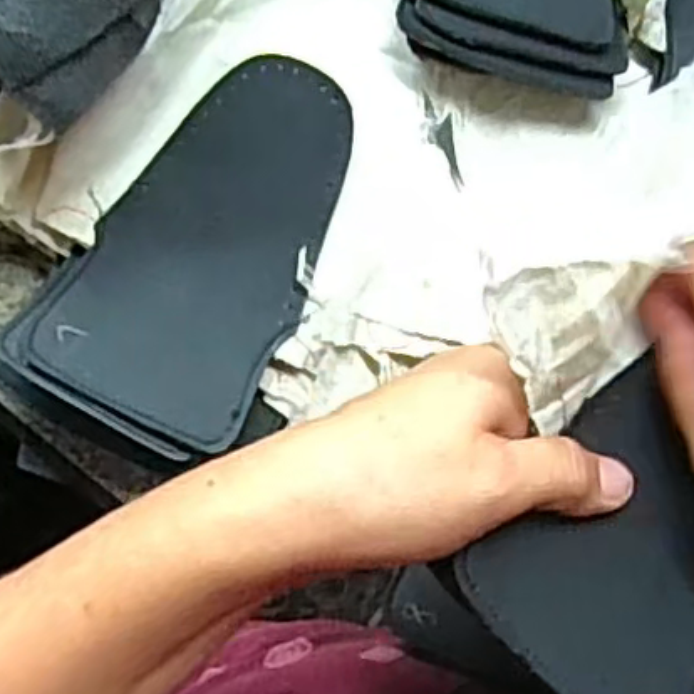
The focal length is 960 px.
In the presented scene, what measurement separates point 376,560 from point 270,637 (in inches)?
5.73

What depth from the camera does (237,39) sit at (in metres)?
0.388

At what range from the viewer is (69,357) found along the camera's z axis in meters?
0.372

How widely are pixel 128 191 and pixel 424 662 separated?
0.706 feet

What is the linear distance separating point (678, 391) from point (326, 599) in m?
0.201

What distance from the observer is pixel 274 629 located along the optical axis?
1.325ft

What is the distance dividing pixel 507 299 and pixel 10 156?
0.190 metres

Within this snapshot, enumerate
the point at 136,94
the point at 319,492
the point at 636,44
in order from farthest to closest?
the point at 636,44, the point at 136,94, the point at 319,492

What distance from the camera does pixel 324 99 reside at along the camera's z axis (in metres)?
0.383

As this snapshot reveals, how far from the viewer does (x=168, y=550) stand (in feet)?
0.889

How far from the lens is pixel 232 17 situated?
38.8cm

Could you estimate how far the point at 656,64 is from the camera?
410 millimetres

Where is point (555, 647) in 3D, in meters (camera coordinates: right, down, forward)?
(0.062, 0.088, 0.285)

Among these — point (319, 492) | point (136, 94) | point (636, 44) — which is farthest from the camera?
point (636, 44)

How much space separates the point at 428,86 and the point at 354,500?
0.203 m

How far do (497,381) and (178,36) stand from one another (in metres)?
0.194

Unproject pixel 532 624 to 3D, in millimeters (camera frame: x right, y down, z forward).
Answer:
(55, 81, 286)

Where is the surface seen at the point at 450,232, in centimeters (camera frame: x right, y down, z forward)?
(4.4, -4.9, 40.3)

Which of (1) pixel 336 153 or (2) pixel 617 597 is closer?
(2) pixel 617 597

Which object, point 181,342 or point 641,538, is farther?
point 181,342

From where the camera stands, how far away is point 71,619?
0.893 ft

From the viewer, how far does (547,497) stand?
10.88 inches
